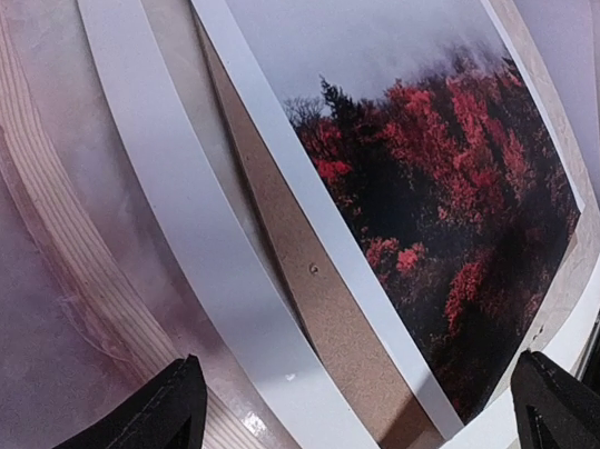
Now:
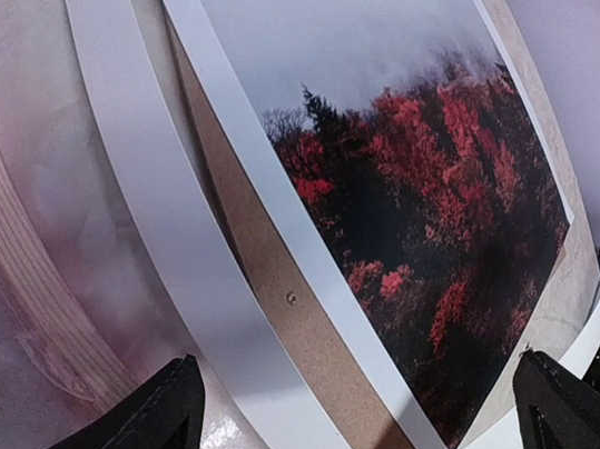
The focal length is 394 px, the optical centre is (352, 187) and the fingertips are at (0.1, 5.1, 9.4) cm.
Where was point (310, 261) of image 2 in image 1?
[330, 235]
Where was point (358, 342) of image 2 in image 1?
[377, 314]
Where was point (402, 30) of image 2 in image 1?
[411, 26]
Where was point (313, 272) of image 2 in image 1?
[334, 245]
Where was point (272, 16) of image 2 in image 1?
[290, 15]
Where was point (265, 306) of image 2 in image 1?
[290, 276]
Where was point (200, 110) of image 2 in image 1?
[229, 99]
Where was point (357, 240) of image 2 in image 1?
[374, 218]
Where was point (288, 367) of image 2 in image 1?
[302, 350]
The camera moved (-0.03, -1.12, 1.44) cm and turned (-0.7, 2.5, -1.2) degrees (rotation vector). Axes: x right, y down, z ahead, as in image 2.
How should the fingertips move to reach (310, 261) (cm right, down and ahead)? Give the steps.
Same point in image 1: (330, 235)
Lens distortion: small
With the camera's turn undone = (330, 235) rotated by (0.7, -2.5, 1.2) degrees = (312, 230)
Disparity in y = 230 − 261 = -31 px
Pixels from centre = 230 − 187 = 43 px
Depth = (focal length × move down − pixels from centre × move ahead) ÷ disparity = (394 × (-1.12) − 43 × 1.44) ÷ (-31) = (-441.28 − 61.92) ÷ (-31) = -503.2 ÷ (-31) = 16.2 cm
Right of the camera = (x − centre x) × depth ÷ focal length = (310 − 352) × 16.2 ÷ 394 = -1.7 cm
Down from the camera = (y − centre y) × depth ÷ focal length = (261 − 187) × 16.2 ÷ 394 = 3.0 cm
From the fingertips = (right, down, depth) − fingertips = (-1.7, 3.0, 16.2) − (0.1, 5.1, 9.4) = (-1.8, -2.1, 6.8) cm
If I closed now, would that point be between the fingertips? no
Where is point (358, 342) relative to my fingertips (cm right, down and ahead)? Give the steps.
Same point in image 1: (377, 314)
Lens distortion: too large to triangulate
Depth ≈ 16.6 cm
Right of the camera ≈ 0.3 cm
Down from the camera ≈ 6.9 cm
From the fingertips = (right, down, depth) − fingertips = (0.3, 6.9, 16.6) − (0.1, 5.1, 9.4) = (0.2, 1.8, 7.2) cm
If I closed now, would that point be between the fingertips? no
